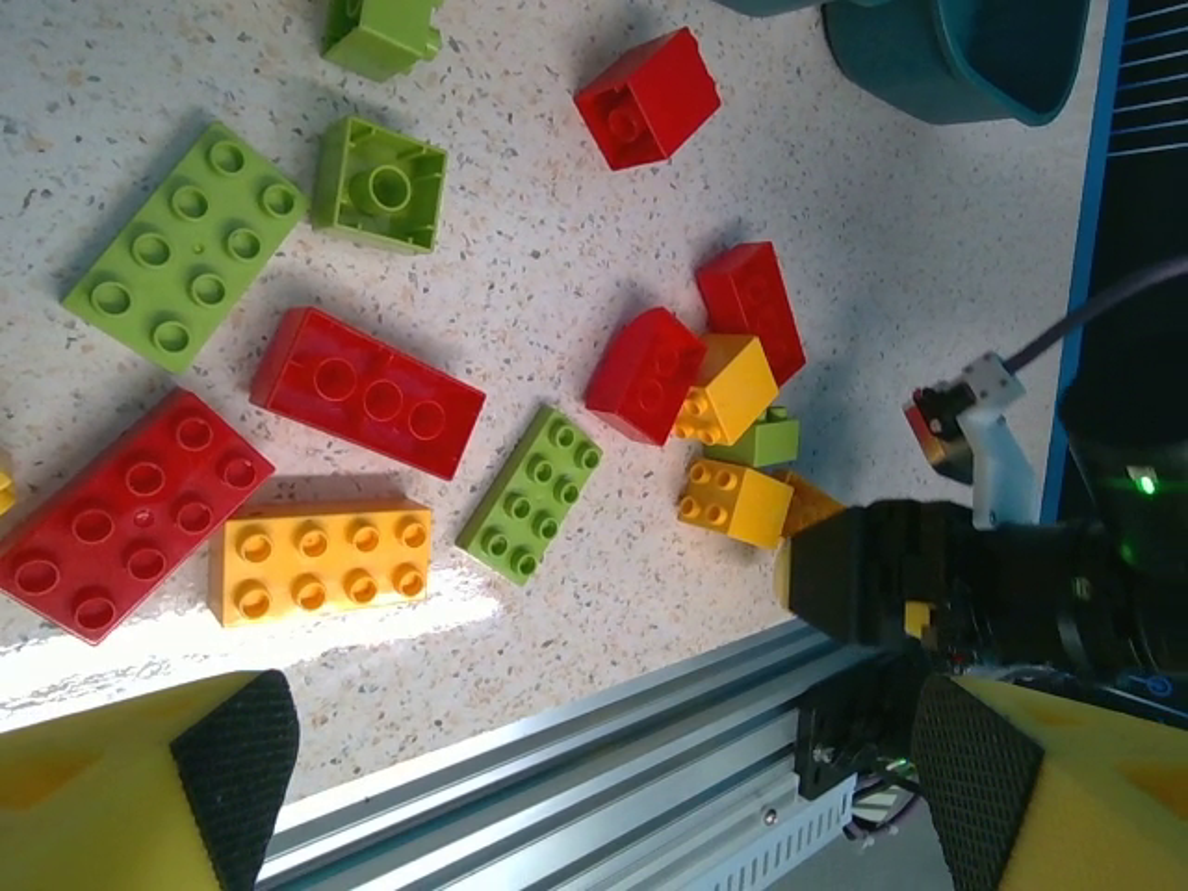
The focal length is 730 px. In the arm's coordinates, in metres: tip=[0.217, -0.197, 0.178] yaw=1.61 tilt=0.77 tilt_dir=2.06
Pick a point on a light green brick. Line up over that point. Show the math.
Light green brick: at (526, 505)
Spot straight below the gripper: (246, 487)
Gap right in the image ≈ 0.094 m
Gap up in the image ≈ -0.019 m
Image right, in the arm's axes = (cos(yaw), sin(yaw)) = (cos(1.61), sin(1.61)) = (-0.039, 0.999)
Image up, in the arm's axes = (-sin(yaw), cos(yaw)) = (-0.999, -0.039)
Move = gap right * image right + gap up * image up = 0.094 * (-0.039, 0.999) + (-0.019) * (-0.999, -0.039) = (0.015, 0.095) m
New position = tip + move = (0.217, -0.197) + (0.015, 0.095) = (0.232, -0.102) m
Length of the move = sqrt(0.015^2 + 0.095^2) = 0.096 m
Lined up already (within 0.02 m)? 0.096 >= 0.02, so no
